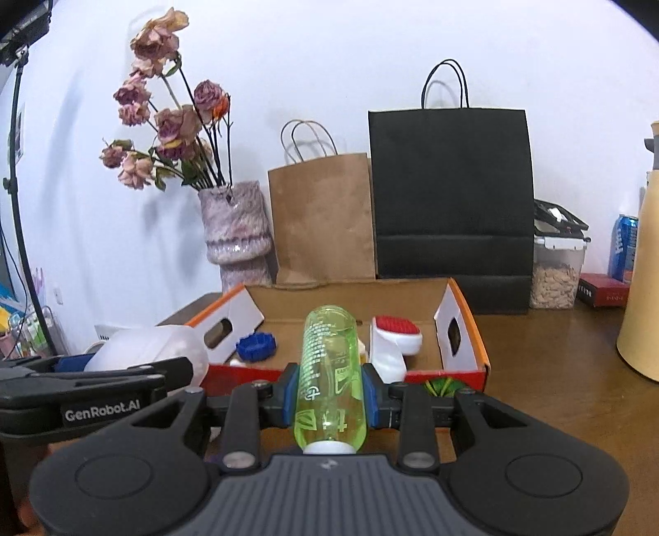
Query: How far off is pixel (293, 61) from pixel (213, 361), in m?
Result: 0.574 m
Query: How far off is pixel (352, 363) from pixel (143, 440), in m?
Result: 0.094 m
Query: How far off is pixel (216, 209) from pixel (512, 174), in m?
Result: 0.493 m
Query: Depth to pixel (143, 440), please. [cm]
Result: 5.5 cm
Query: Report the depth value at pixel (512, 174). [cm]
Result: 36.4 cm
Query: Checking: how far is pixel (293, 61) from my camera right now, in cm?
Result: 47.9 cm
